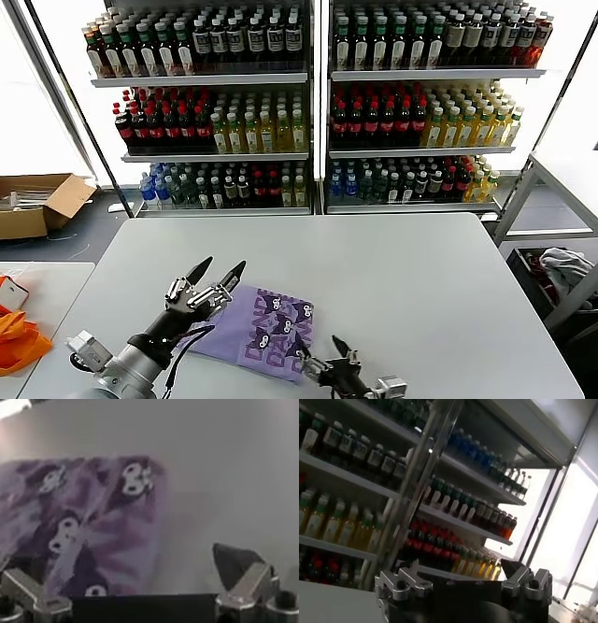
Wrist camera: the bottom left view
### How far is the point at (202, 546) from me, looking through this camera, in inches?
10.9 in

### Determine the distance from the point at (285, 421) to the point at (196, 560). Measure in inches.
5.9 in

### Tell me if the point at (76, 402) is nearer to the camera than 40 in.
yep

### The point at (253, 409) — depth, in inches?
15.0 in

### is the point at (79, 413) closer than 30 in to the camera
yep

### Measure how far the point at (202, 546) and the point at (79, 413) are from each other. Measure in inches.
13.7 in

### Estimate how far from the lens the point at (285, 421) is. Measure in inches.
13.6 in

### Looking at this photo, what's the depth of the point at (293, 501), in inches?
10.8 in

